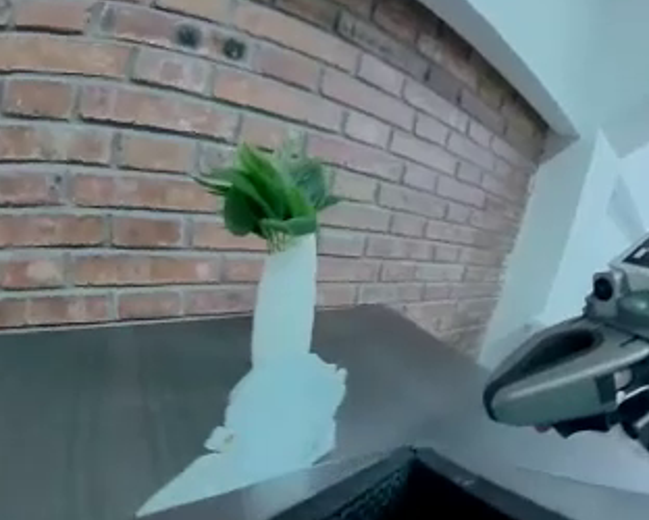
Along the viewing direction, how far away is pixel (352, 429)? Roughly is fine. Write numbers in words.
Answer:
fourteen inches
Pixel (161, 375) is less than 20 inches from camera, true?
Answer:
yes
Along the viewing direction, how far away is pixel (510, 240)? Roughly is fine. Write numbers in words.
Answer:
forty inches
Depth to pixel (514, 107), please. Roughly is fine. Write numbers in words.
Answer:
thirty-two inches
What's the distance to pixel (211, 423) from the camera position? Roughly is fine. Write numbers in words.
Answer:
thirteen inches
